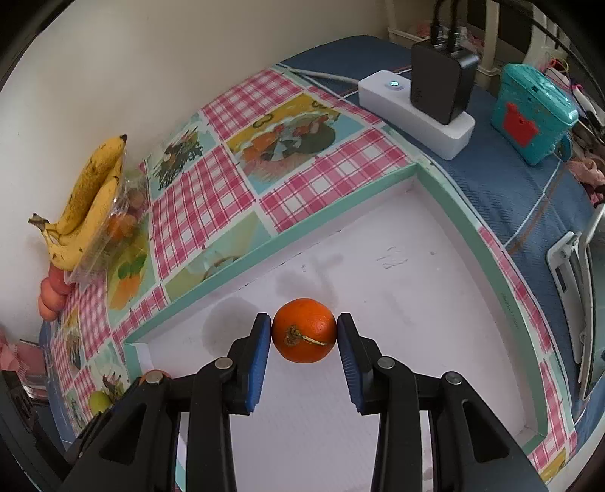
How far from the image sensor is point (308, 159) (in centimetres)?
18.4

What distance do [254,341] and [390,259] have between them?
0.104 m

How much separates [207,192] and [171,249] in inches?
2.65

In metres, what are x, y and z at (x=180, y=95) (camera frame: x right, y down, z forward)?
(-0.185, -0.250, 0.253)

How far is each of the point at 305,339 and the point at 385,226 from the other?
3.75 inches

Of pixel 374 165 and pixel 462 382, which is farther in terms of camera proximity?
pixel 374 165

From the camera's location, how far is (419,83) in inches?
4.86

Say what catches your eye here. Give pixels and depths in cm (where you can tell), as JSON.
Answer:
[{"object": "teal box", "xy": [533, 114]}, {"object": "white power strip", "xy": [414, 113], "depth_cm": 15.1}, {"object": "black charger", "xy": [441, 89], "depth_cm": 11.2}]

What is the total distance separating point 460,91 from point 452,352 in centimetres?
18.5

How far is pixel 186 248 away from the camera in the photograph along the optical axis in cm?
19.7

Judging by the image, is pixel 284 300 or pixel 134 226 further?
pixel 134 226

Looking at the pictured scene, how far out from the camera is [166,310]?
0.524 feet

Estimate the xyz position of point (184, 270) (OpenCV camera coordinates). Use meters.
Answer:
(-0.106, 0.010, 0.192)

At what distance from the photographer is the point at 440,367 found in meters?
0.120

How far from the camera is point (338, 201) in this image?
140 millimetres

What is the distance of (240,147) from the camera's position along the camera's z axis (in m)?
0.226

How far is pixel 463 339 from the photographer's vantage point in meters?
0.120

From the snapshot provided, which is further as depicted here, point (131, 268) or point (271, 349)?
point (131, 268)
